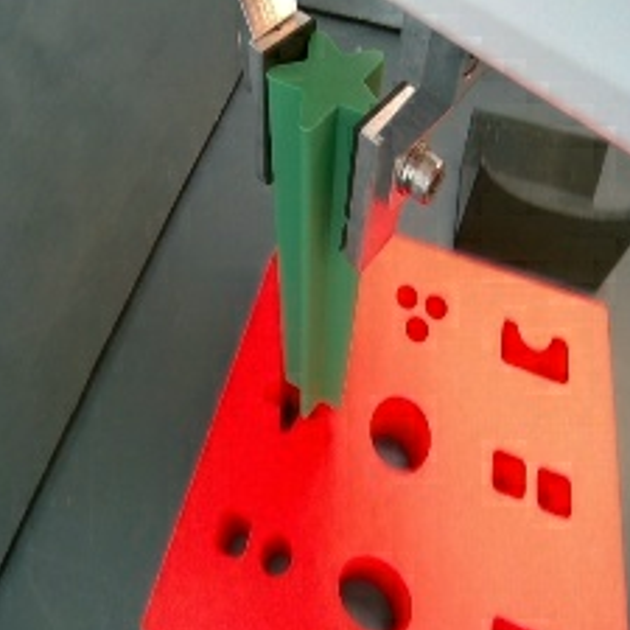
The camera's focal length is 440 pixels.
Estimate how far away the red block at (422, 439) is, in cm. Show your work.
Physical size ~ 23.7 cm
Edges: (211, 439), (614, 439)
Apparent size = 614 - 211 = 403 px
Depth = focal length * physical size / apparent size = 440 * 23.7 / 403 = 25.9 cm
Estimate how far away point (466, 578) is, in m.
0.22
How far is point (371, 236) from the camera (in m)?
0.13
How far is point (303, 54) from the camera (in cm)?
13.8
